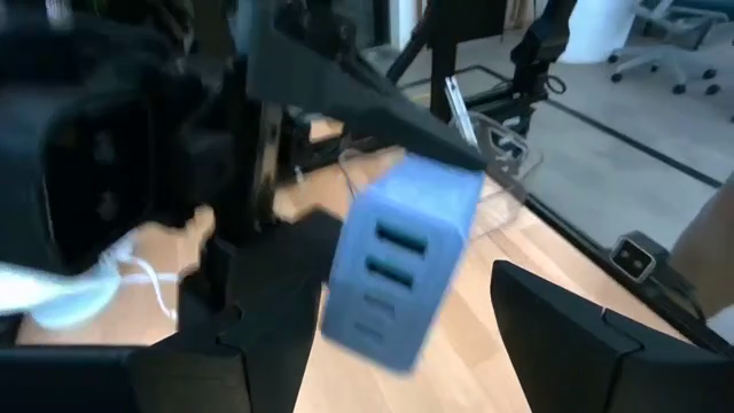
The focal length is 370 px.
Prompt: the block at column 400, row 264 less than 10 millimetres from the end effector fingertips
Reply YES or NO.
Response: NO

